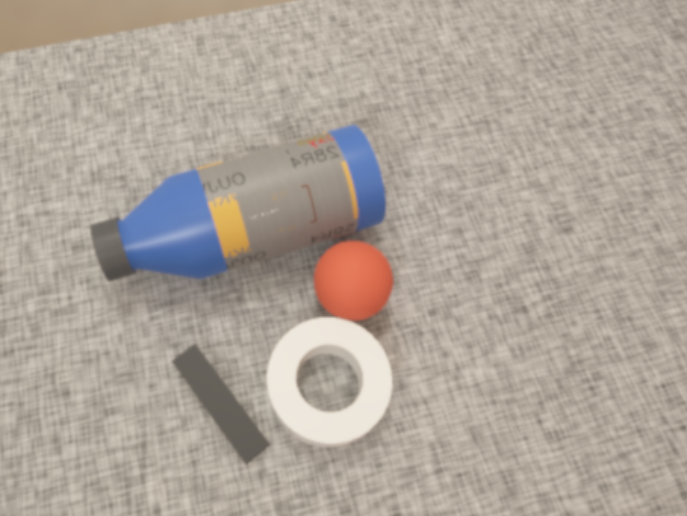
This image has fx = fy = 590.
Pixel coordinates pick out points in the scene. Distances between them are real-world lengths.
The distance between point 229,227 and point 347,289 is 2.5 inches.
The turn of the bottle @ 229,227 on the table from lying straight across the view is 21 degrees.
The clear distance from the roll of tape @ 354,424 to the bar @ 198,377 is 0.4 inches.
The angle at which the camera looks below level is 67 degrees.
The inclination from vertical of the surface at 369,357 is 90 degrees.
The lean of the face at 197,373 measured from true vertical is 90 degrees.
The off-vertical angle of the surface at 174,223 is 59 degrees.
